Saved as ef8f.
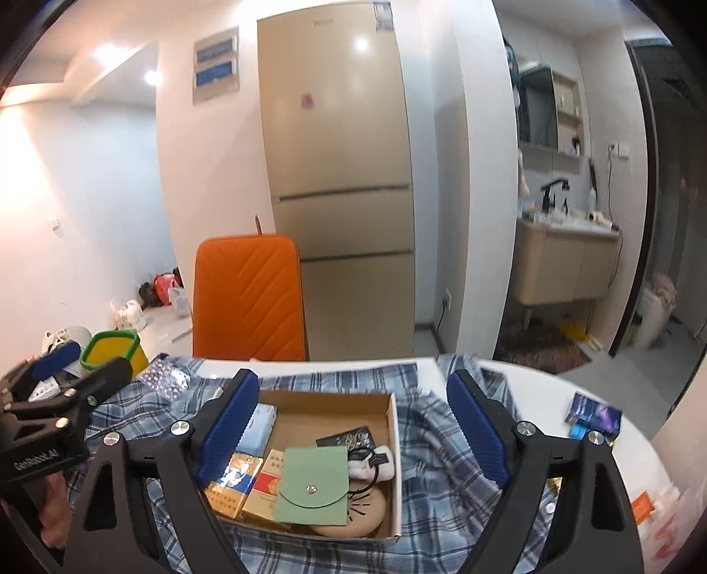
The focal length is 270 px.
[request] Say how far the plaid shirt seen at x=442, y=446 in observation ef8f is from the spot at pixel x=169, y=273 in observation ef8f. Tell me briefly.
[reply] Straight line: 343.3 cm.
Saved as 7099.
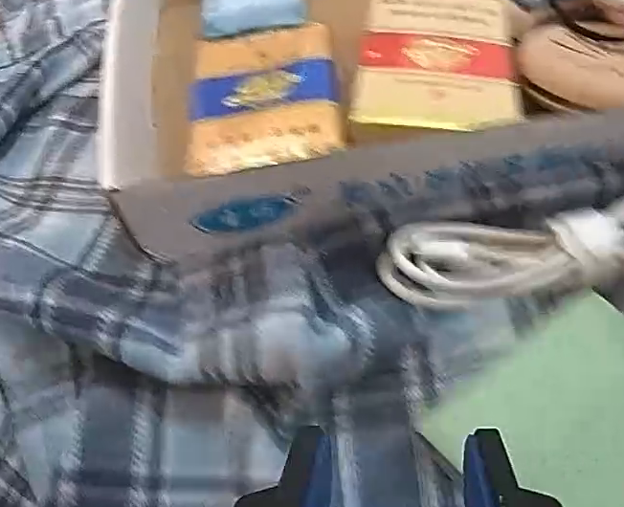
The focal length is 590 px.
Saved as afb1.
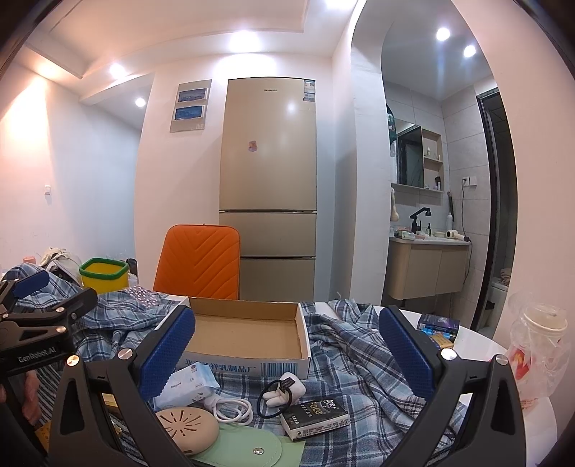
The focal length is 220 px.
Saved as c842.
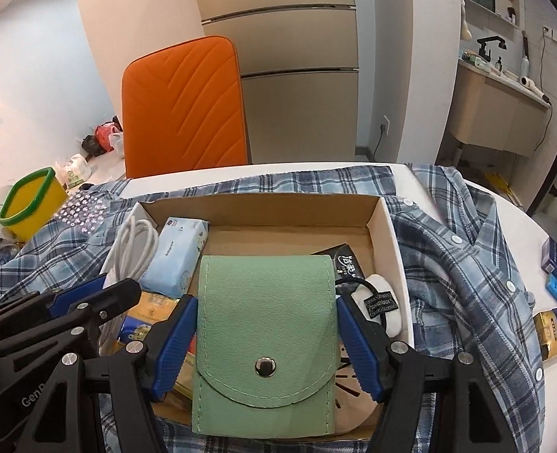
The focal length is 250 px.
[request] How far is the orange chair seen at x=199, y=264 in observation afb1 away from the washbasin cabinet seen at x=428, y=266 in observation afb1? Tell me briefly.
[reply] It's about 140.2 cm.
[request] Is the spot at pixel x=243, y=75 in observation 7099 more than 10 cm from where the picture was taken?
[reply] Yes
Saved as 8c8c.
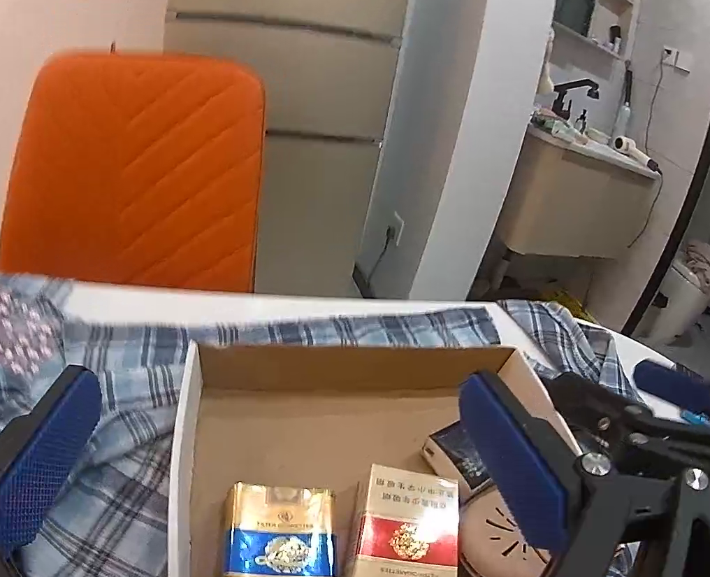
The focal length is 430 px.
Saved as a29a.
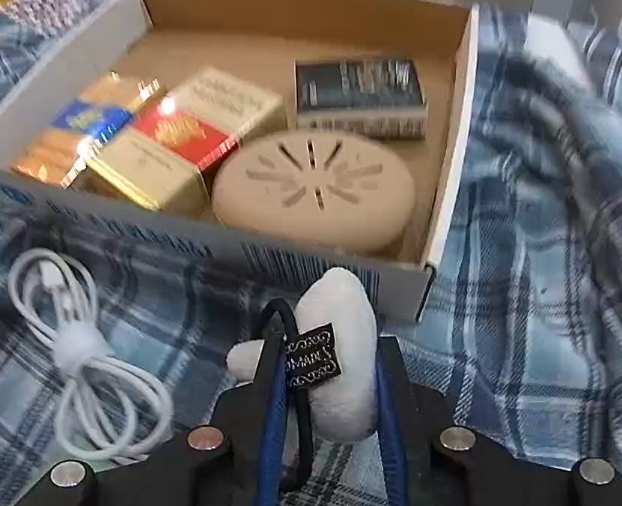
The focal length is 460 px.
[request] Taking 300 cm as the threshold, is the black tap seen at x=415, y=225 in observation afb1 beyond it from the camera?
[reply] No
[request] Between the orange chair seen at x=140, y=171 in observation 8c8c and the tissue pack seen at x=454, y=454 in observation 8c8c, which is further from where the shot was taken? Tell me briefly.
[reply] It would be the orange chair.
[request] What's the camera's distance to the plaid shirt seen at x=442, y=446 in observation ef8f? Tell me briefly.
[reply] The depth is 25.2 cm.
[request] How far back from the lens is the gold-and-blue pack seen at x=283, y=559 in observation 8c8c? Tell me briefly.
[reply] Roughly 17.1 cm from the viewpoint.
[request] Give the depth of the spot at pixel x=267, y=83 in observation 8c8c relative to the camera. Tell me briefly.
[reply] I'd estimate 81.0 cm.
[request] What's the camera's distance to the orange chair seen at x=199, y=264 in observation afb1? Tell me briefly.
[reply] 73.8 cm, roughly.
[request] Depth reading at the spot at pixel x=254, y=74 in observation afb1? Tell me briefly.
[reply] The depth is 146.6 cm.
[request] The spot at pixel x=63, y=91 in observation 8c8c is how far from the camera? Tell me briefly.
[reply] 41.5 cm or so.
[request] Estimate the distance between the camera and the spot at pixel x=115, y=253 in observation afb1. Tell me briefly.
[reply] Roughly 257.8 cm.
